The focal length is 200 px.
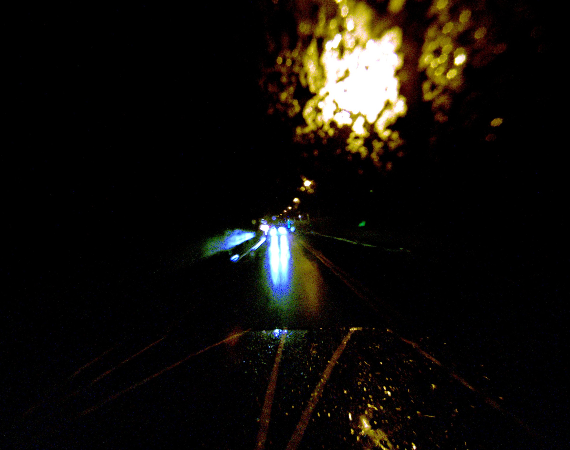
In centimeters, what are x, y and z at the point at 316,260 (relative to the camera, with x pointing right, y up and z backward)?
(142, -155, -942)

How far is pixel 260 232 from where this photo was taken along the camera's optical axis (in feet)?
115

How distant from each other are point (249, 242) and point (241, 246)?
317 centimetres

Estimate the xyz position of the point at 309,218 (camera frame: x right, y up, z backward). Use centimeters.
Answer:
(518, 189, -4460)

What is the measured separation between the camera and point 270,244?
17211mm

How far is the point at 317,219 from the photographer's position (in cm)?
3657

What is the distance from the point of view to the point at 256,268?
793cm

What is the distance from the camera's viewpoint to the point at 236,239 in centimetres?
1477

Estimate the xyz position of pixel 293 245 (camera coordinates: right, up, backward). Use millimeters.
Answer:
(614, -1467, -16111)

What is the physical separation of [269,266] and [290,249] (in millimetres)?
5478

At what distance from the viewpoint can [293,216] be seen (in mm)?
67604

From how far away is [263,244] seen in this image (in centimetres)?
1776

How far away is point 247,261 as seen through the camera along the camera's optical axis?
31.5 feet

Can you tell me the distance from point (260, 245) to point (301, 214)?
120ft

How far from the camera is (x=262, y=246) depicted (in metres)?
16.7
